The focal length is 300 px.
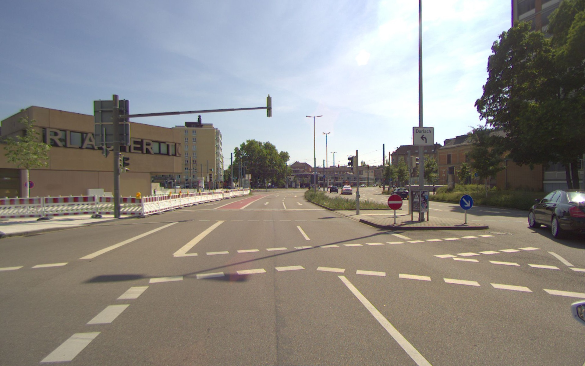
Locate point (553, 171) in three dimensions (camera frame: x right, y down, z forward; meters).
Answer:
(33.25, -1.67, 38.51)

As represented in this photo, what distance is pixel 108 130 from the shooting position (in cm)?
1599

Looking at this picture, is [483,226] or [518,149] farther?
[518,149]

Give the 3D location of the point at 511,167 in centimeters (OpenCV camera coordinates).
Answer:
(3126, -248, 4331)

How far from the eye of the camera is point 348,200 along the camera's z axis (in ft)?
68.2

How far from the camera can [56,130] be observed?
24206 millimetres

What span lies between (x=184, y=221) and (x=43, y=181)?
19.5 meters

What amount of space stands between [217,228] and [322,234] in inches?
138

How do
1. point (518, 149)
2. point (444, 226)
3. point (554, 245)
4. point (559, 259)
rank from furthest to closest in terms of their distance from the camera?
point (518, 149) > point (444, 226) > point (554, 245) > point (559, 259)

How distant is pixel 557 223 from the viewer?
8977mm

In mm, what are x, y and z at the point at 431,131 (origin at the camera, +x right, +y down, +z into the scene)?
(5840, -2194, 12768)

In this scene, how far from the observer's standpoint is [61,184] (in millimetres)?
24450

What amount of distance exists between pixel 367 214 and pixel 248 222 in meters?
6.44

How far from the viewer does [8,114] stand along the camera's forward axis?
85.7 ft

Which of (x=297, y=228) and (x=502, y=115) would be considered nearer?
(x=297, y=228)

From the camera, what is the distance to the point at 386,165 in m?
61.4

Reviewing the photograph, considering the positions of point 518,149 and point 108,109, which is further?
point 518,149

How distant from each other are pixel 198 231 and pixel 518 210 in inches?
742

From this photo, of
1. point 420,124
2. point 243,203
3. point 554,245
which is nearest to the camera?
point 554,245

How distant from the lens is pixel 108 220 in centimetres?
1300

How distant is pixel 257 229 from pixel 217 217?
4012 millimetres

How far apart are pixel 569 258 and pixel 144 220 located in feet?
44.7

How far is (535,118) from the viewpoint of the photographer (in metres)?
24.2
